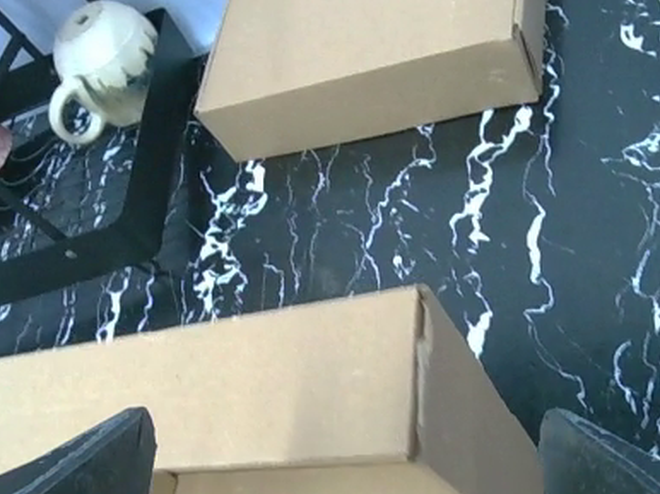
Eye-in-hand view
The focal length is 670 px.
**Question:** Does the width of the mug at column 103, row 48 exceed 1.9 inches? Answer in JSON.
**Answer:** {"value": true}

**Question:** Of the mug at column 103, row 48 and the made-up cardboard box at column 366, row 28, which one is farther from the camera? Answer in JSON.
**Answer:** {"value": "mug"}

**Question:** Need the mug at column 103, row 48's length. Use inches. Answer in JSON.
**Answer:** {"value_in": 5.0}

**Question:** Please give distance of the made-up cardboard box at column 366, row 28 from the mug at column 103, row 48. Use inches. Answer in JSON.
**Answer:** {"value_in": 10.2}

